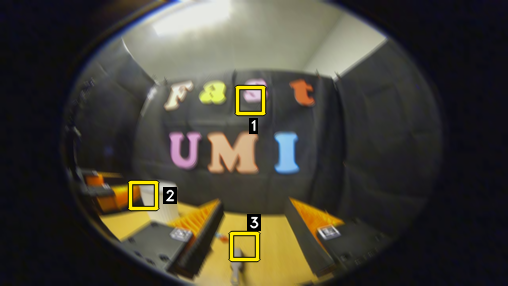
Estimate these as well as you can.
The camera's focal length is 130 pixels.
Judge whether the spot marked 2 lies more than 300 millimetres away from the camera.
Yes.
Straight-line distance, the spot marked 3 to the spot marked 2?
514 millimetres.
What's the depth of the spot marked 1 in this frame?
846 millimetres.
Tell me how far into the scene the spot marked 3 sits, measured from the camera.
402 millimetres.
